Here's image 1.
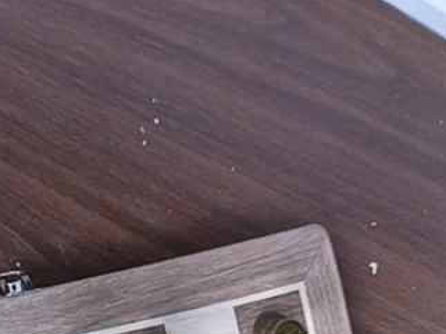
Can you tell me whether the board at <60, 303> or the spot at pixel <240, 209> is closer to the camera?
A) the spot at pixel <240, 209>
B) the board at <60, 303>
B
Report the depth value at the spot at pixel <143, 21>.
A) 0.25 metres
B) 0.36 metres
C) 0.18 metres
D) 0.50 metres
A
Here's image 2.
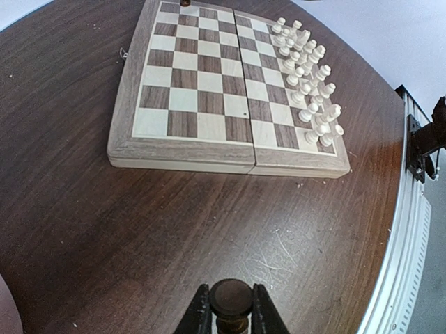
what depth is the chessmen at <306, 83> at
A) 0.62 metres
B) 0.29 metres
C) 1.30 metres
B
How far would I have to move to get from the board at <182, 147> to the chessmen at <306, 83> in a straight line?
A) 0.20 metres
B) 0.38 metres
A
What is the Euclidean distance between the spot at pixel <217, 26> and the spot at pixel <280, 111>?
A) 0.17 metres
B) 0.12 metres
A
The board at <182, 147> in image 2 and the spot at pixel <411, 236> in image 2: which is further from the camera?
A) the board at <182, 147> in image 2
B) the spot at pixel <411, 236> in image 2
B
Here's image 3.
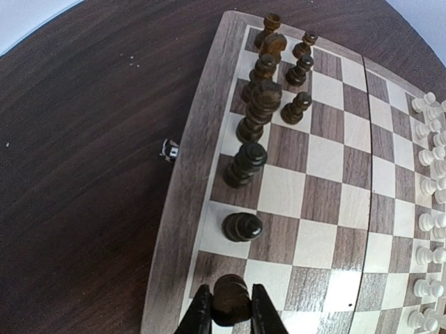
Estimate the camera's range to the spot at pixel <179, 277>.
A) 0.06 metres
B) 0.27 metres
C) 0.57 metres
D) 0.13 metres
D
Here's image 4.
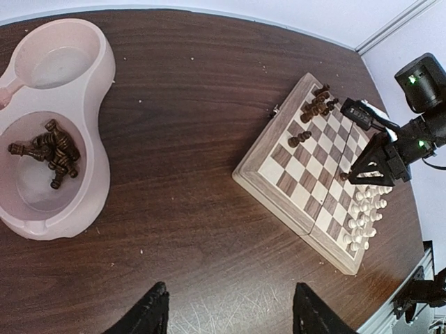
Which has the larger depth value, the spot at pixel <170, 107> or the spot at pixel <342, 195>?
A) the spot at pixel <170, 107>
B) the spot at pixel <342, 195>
B
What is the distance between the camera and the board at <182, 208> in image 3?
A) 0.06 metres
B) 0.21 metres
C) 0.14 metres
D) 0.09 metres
C
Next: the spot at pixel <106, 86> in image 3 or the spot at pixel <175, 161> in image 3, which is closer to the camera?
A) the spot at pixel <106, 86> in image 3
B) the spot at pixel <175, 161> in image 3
B
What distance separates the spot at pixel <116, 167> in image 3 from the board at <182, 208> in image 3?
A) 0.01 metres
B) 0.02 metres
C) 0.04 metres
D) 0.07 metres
D
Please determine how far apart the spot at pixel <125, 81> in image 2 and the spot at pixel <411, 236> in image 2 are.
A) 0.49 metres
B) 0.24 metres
A
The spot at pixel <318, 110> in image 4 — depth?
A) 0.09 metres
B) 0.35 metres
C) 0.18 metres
B
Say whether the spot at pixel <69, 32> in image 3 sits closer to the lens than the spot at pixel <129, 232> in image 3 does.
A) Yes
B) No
B
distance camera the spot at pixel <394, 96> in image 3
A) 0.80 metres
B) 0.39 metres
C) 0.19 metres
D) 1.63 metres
C
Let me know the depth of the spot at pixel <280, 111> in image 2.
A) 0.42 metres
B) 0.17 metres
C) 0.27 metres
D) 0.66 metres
C
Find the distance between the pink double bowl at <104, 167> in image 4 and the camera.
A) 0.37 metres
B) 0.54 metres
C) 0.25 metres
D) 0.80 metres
C
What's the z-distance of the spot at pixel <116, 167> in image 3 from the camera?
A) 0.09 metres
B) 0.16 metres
B
